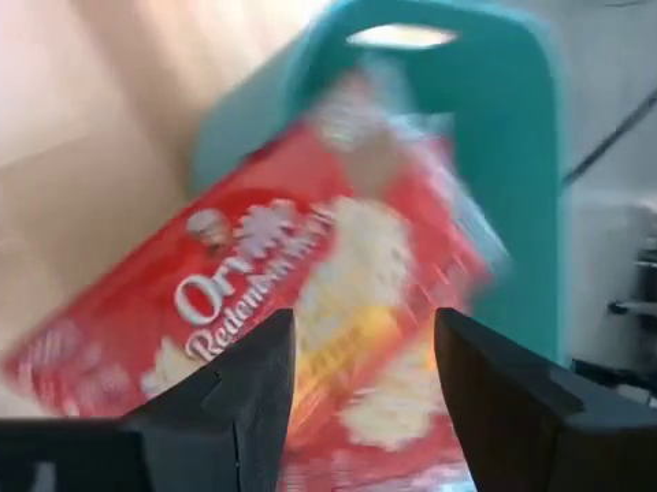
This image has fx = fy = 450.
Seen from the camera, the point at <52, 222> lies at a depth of 19 centimeters.
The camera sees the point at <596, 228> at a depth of 274 centimeters.
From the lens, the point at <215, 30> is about 24 centimeters away.
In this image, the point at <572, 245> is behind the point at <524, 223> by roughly 226 centimeters.
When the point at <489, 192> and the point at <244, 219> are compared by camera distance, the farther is the point at <489, 192>.
